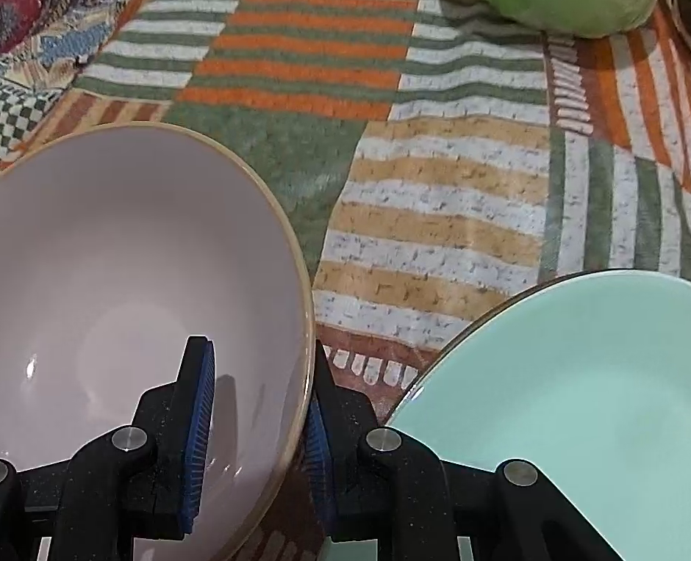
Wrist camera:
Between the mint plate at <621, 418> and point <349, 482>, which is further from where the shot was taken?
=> the mint plate at <621, 418>
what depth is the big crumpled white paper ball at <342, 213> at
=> no big crumpled white paper ball in view
